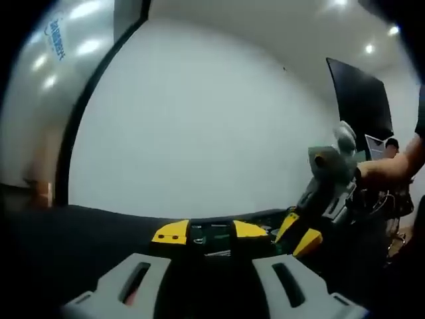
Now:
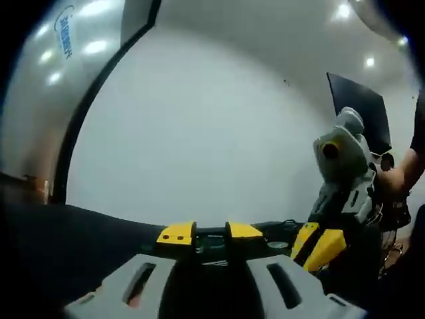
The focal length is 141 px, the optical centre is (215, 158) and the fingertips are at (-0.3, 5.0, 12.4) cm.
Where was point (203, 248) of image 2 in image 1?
[206, 238]
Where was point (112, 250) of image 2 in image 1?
[109, 246]
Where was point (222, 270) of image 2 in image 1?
[226, 262]
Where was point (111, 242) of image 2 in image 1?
[110, 238]
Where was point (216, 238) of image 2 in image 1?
[219, 228]
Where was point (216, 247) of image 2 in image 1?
[220, 237]
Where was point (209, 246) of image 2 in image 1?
[212, 236]
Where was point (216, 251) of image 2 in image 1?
[219, 241]
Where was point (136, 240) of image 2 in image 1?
[134, 235]
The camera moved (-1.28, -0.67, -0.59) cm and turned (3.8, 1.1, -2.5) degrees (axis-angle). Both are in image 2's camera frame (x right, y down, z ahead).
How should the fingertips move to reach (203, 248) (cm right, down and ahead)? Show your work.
Same point in image 1: (206, 238)
Lens distortion: too large to triangulate
Depth ≈ 24.9 cm
Right of the camera ≈ -2.5 cm
Down from the camera ≈ 18.5 cm
Offset = (right, down, depth) - fingertips = (-2.5, 18.5, 24.9) - (-0.3, 5.0, 12.4) = (-2.2, 13.5, 12.5) cm
Would the fingertips close on that exact spot? no
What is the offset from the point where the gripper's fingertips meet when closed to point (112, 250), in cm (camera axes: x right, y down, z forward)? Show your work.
Same point in image 1: (109, 246)
Lens distortion: too large to triangulate
Depth ≈ 14.8 cm
Right of the camera ≈ -17.2 cm
Down from the camera ≈ 15.4 cm
Offset = (right, down, depth) - fingertips = (-17.2, 15.4, 14.8) - (-0.3, 5.0, 12.4) = (-16.9, 10.4, 2.4) cm
Would the fingertips close on that exact spot? no
